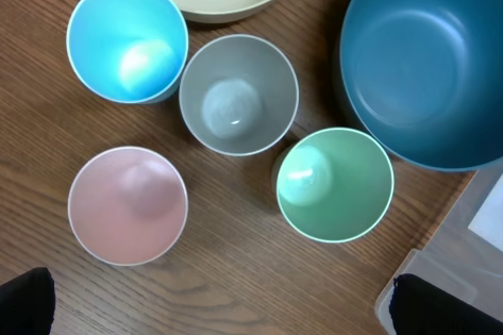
> If a divider were set up midway between the green cup near (334, 173) and the pink cup near (129, 204), which compartment would the pink cup near (129, 204) end up in, from the camera's view: left or right?
left
> If the gripper were directly over the green cup near (334, 173) but should be over the light blue cup near (126, 34), which way should it shift to correct the error, right or left?
left
> If you cropped rows off the bottom of the photo one at a time, which of the green cup near (334, 173) or the light blue cup near (126, 34) would disappear first?
the green cup
> If a perception system reported the pink cup near (129, 204)'s side relative to the gripper in the camera view with left and right swapped by a bug, which side would it report, right or left?
right
